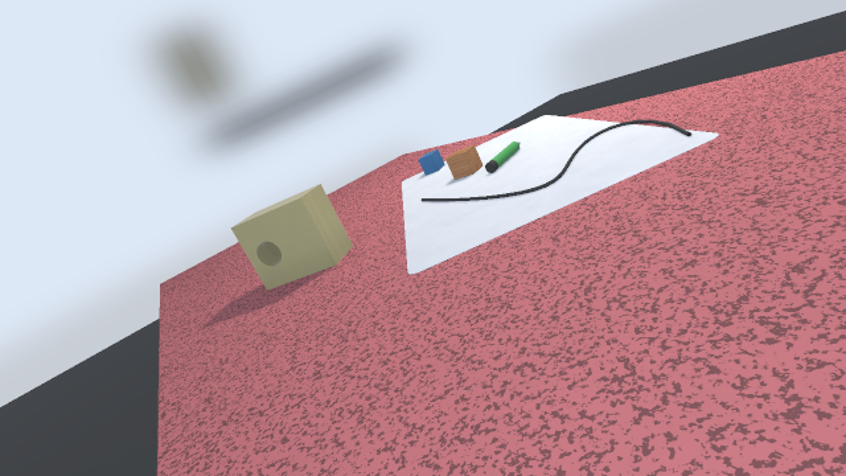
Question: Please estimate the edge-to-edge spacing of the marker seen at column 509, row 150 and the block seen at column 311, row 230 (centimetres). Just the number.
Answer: 24.3

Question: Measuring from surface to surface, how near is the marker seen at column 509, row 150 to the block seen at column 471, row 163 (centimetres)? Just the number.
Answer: 4.3

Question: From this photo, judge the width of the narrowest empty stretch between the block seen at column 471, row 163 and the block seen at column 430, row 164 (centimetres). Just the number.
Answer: 13.9

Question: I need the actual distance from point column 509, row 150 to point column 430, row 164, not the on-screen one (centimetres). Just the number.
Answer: 24.3

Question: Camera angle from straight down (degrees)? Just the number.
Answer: 75

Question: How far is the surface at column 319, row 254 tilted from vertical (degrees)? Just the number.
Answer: 0

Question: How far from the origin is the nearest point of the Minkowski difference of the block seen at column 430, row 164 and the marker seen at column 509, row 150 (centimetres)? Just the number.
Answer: 20.4

